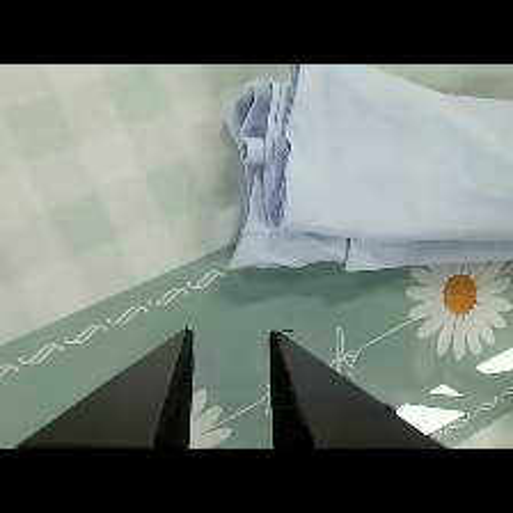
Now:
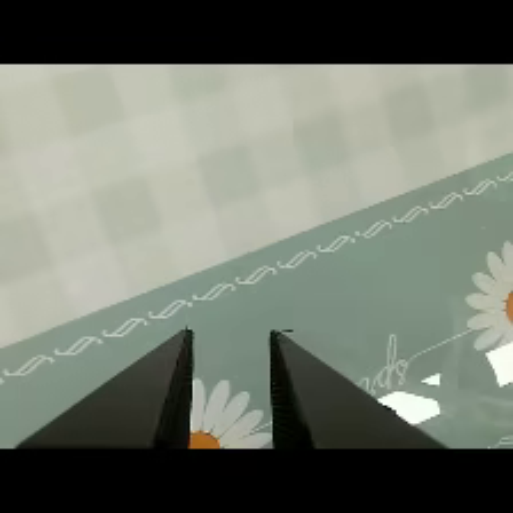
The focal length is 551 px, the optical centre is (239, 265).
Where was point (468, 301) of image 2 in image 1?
[408, 293]
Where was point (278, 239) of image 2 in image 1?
[223, 244]
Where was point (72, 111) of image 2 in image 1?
[24, 136]
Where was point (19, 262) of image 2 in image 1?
out of view
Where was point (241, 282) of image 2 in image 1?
[191, 286]
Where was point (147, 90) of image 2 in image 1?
[93, 114]
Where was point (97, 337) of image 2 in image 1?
[57, 344]
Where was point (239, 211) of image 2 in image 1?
[185, 220]
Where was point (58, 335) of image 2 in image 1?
[20, 343]
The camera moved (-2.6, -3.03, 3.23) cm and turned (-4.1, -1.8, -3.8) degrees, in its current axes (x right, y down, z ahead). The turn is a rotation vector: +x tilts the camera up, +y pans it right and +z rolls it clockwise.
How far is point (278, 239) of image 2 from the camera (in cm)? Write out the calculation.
In image 1: (223, 244)
Lens distortion: small
With the camera's turn undone = (223, 244) rotated by (4.1, 1.8, 3.8) degrees = (243, 204)
Disparity in x = 243 - 278 = -35 px
Pixels from centre = 243 - 239 = 4 px
Depth = (focal length × move right - pixels from centre × move ahead) / disparity = (551 × (-2.6) - 4 × 3.23) / (-35) = (-1432.6 - 12.92) / (-35) = -1445.52 / (-35) = 41.3 cm
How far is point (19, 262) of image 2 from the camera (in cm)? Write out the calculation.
In image 1: out of view, so can't triangulate
Depth by eye ≈ 36.2 cm
